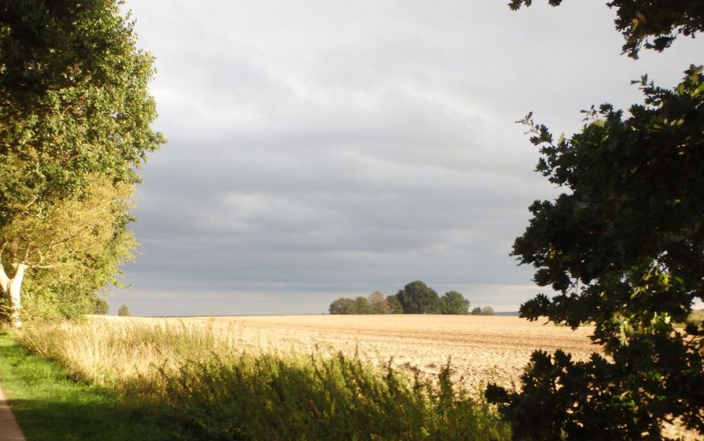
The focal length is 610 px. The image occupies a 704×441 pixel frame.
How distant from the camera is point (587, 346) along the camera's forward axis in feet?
73.6

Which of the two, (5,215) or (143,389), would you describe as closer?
(143,389)

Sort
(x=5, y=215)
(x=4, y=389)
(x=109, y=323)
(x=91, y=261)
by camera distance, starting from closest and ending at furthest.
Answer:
(x=4, y=389)
(x=5, y=215)
(x=109, y=323)
(x=91, y=261)

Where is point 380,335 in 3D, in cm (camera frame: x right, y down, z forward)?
(170, 693, 3684)

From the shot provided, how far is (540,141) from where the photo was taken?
13.9 feet

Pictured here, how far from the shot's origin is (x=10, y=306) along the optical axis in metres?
28.1

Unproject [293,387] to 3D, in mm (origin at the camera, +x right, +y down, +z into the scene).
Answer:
(-875, 2474, 9070)

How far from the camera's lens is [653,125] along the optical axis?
131 inches

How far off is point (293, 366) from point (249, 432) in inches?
97.6

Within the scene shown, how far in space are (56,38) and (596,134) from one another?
9.40m

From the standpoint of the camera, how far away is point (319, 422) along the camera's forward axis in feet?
24.9

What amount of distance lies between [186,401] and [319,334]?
25929 mm

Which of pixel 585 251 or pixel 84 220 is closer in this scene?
pixel 585 251

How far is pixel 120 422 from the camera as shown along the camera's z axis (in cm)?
1009

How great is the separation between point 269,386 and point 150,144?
43.3 ft

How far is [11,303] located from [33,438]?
2186 cm

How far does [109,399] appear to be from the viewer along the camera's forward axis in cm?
1185

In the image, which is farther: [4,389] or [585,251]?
[4,389]

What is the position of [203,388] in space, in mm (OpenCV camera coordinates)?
(-2548, 2874, 10462)

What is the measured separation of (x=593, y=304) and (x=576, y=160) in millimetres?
849

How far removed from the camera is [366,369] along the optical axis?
361 inches

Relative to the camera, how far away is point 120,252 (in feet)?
111

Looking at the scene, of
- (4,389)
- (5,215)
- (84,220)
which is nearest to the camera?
(4,389)
